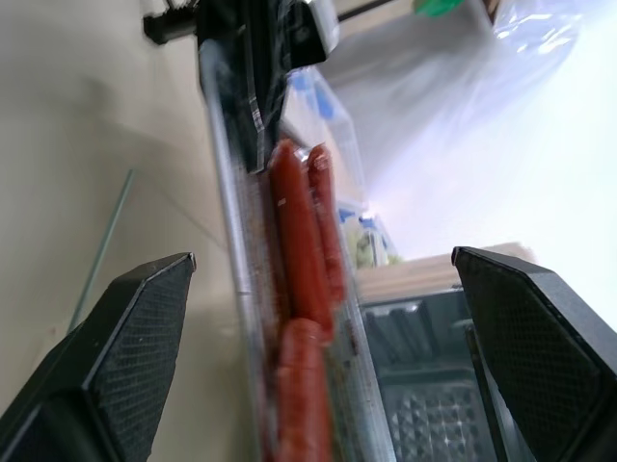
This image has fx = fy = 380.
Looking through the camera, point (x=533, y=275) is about 0.072 metres away.
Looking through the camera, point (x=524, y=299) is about 0.070 metres away.
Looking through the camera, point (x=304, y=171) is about 0.159 metres away.
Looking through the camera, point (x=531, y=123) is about 0.852 metres away.
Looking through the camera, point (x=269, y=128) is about 0.143 metres away.
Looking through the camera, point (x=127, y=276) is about 0.077 metres away.
